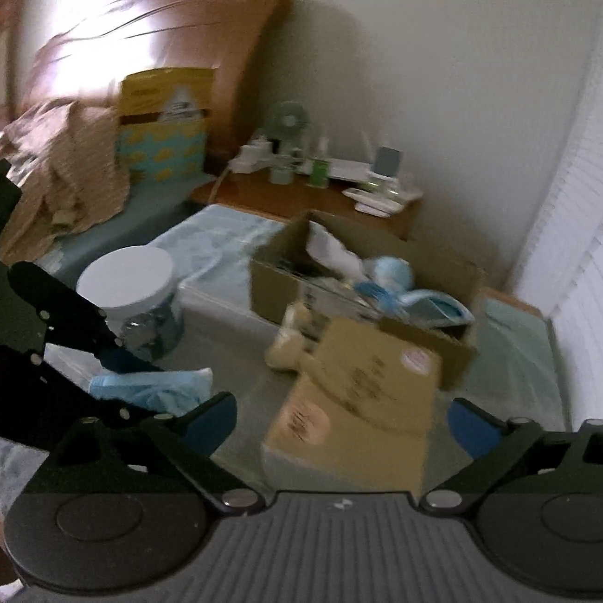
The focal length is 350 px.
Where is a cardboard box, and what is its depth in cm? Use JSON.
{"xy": [353, 424], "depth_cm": 20.5}
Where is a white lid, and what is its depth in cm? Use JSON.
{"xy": [131, 279], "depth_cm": 25.8}
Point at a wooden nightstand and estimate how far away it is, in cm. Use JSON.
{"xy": [250, 193], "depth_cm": 73.5}
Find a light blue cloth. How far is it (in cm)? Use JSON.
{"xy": [175, 392], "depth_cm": 19.4}
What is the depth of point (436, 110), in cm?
78.2
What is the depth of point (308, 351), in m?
0.329
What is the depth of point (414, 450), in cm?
19.9
